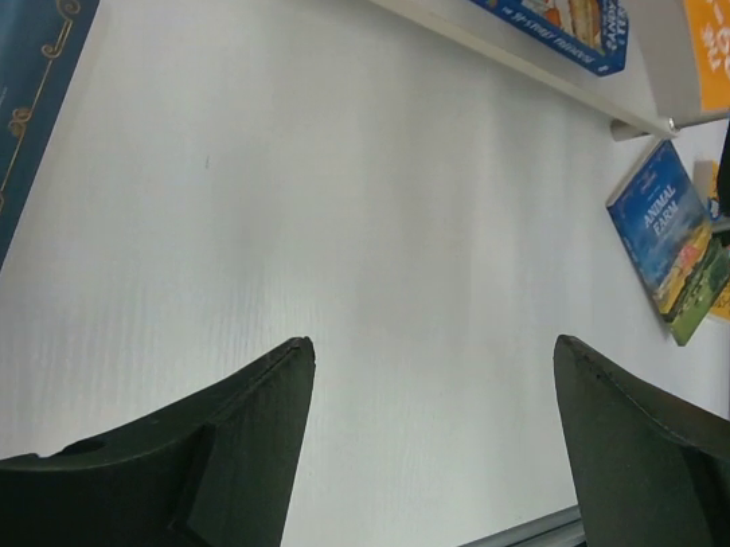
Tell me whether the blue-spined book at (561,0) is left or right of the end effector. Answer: right
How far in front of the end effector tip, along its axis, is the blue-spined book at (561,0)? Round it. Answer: approximately 12 inches
